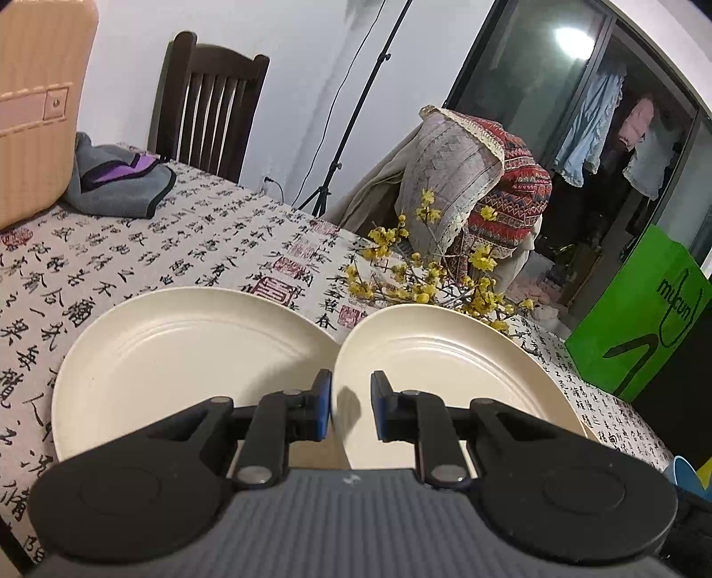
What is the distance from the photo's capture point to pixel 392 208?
41.28 inches

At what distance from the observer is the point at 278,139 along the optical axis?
52.36 inches

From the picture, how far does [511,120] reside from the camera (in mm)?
1566

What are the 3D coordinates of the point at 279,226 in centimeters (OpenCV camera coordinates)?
(-9.9, -9.4, 43.6)

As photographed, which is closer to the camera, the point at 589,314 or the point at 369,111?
the point at 589,314

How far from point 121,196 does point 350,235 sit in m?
0.332

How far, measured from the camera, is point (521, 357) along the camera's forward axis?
24.6 centimetres

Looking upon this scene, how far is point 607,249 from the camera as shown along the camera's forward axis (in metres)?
3.042

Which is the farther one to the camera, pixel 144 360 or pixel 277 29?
pixel 277 29

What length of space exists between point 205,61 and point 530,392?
32.54 inches

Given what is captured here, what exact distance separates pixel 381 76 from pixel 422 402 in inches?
64.33

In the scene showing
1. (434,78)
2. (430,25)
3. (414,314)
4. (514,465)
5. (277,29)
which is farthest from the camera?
(434,78)

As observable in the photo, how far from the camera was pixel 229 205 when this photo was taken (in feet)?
1.404

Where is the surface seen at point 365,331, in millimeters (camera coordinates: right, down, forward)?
(8, 23, 206)

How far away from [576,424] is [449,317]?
133 mm

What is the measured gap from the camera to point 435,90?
145.3 centimetres

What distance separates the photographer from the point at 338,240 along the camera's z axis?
0.473 metres

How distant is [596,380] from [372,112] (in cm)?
146.5

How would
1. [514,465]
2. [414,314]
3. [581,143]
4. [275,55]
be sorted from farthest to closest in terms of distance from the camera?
1. [581,143]
2. [275,55]
3. [414,314]
4. [514,465]

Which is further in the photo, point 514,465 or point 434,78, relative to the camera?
point 434,78

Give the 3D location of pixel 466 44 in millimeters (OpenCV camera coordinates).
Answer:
(598, -1323, 1305)

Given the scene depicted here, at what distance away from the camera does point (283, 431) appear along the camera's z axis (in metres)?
0.078
